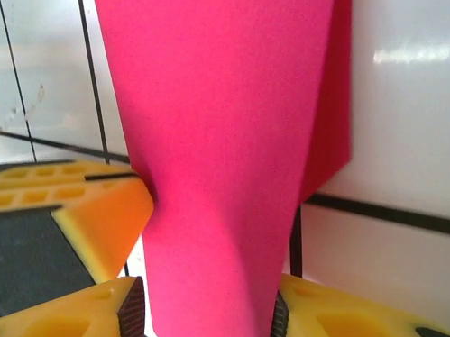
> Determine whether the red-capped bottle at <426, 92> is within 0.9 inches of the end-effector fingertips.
can't see any red-capped bottle
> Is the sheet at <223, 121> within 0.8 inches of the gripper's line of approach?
nope
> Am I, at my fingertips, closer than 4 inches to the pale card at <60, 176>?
no pale card in view
